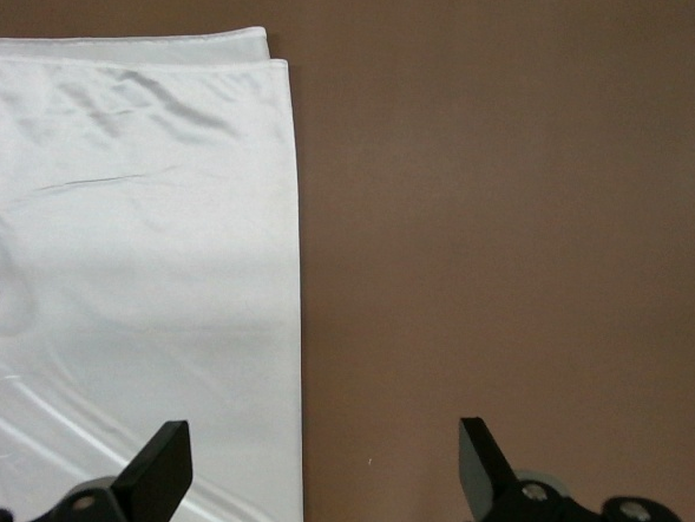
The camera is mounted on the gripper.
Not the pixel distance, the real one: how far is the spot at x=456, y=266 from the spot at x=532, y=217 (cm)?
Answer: 11.9
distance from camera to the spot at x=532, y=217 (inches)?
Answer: 23.4
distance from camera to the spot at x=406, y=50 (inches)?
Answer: 22.2
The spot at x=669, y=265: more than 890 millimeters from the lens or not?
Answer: No
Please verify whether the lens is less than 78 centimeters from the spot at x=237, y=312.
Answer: Yes
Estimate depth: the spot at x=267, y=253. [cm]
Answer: 58.8
